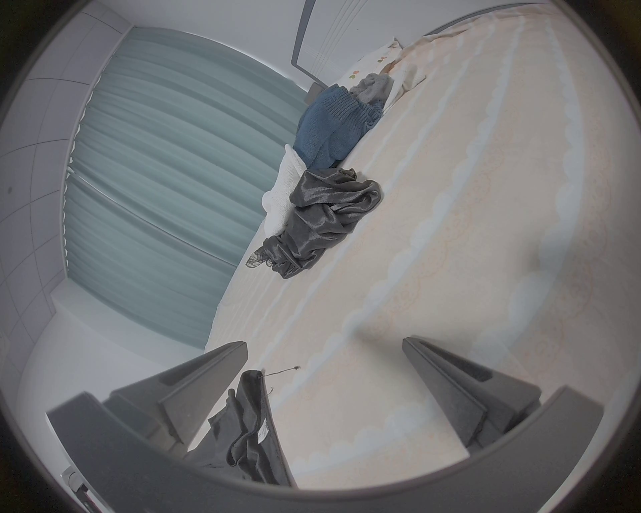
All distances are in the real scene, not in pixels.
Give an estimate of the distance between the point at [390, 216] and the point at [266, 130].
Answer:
Around 152.5 cm
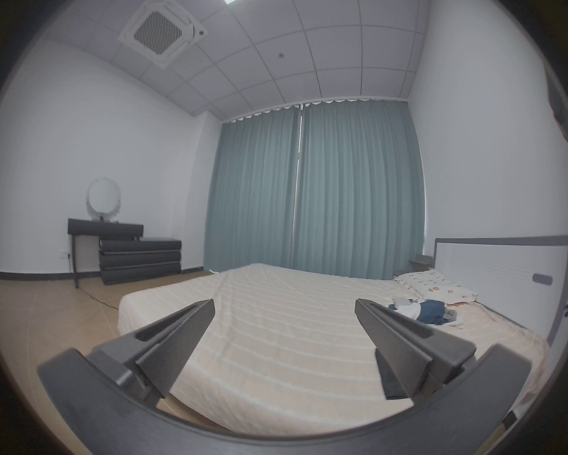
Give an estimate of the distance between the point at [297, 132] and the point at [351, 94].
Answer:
Around 104.6 cm
